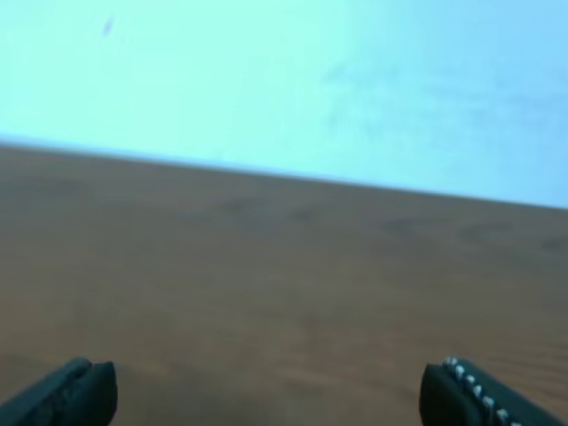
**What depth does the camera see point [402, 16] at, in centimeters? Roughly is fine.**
around 54cm

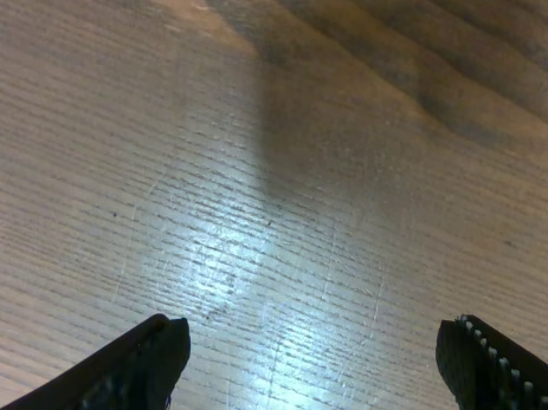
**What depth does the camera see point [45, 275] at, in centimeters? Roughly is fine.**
around 18cm

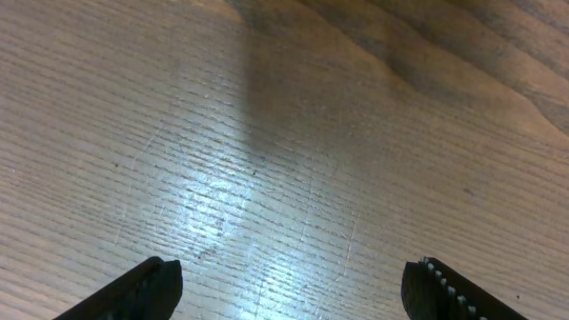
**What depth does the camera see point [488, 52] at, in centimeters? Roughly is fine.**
around 14cm

